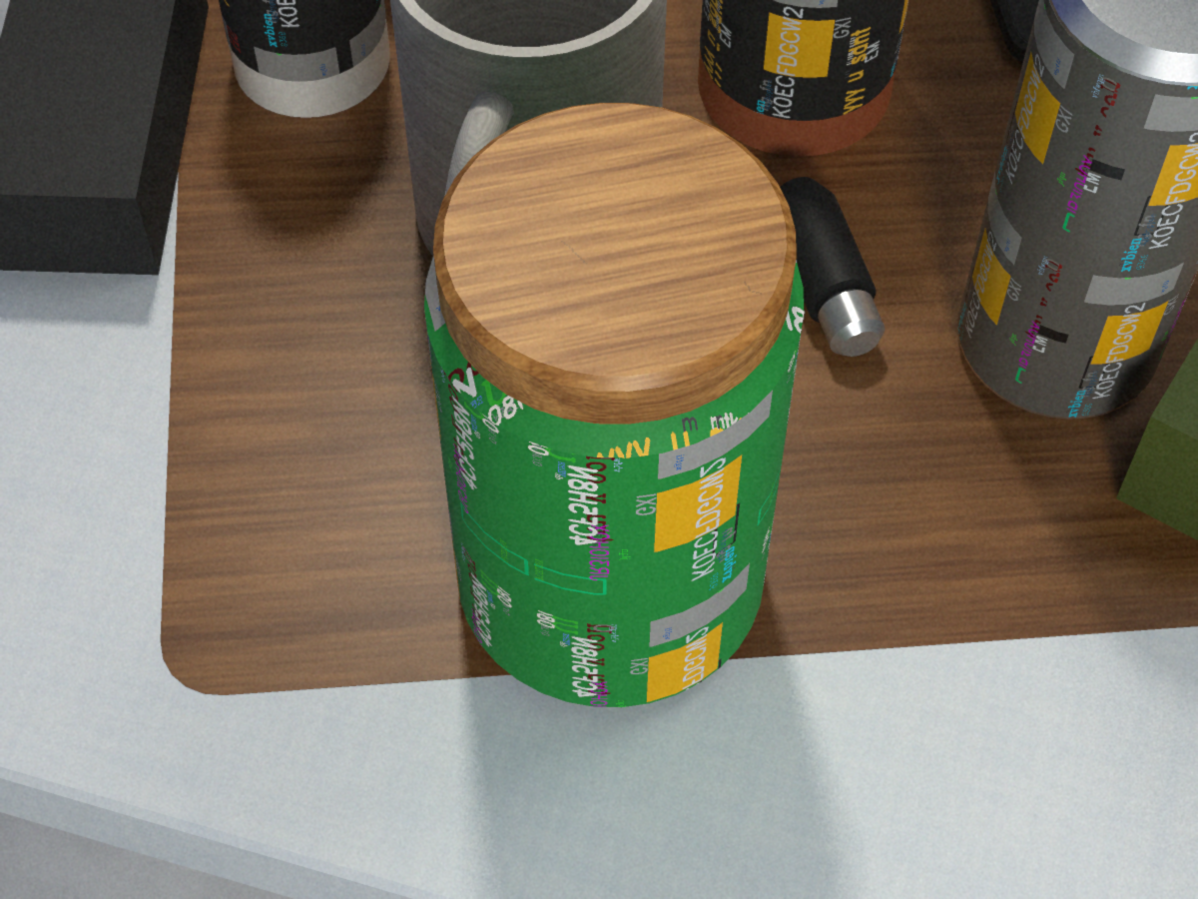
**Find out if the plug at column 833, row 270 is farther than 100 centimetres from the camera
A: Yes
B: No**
B

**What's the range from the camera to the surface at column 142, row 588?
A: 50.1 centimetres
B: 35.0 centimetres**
A

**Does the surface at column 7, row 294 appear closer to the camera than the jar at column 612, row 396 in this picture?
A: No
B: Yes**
A

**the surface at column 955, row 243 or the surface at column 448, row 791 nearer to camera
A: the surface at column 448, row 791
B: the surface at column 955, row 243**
A

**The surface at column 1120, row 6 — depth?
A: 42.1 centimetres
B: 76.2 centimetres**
A

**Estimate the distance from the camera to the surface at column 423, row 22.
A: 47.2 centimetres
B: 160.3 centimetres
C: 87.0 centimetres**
A

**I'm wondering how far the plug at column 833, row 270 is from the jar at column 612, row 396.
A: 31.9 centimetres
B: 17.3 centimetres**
B

